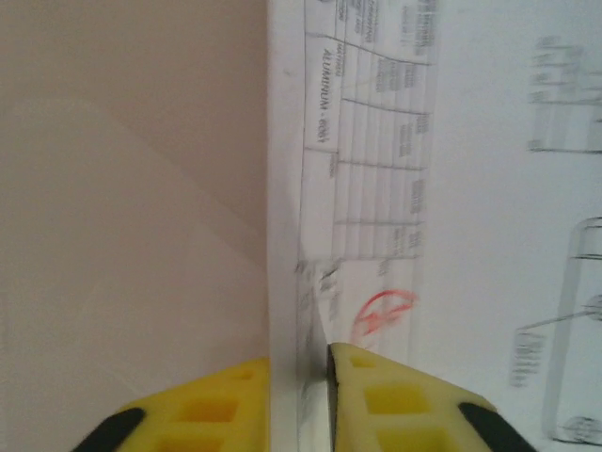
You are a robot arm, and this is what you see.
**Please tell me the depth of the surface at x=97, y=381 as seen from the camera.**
about 14.3 cm

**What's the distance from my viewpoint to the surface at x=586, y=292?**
about 11.3 cm

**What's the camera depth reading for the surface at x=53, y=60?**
about 13.1 cm

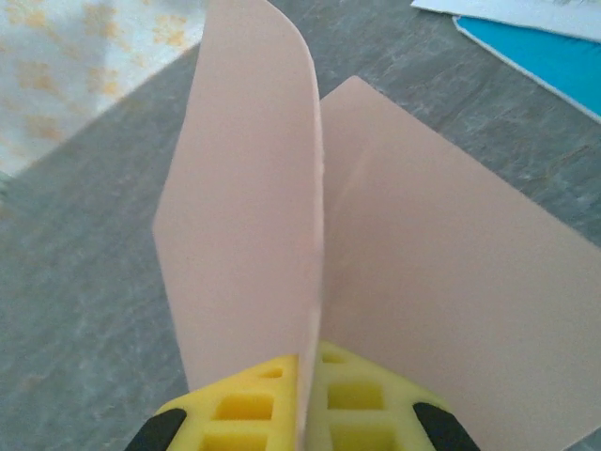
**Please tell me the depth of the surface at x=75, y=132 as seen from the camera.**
about 64.4 cm

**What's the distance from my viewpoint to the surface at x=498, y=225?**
about 22.1 cm

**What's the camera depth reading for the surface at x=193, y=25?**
about 56.7 cm

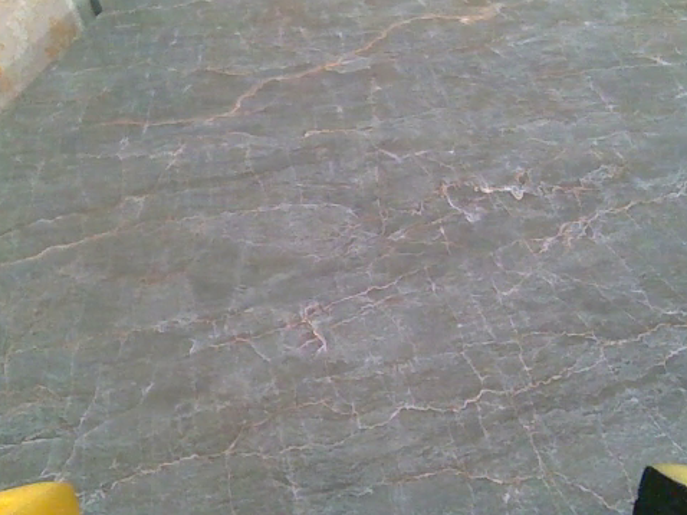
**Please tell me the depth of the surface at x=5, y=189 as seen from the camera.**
about 29.1 cm

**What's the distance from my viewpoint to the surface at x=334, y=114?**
about 30.9 cm

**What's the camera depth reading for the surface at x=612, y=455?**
about 16.8 cm

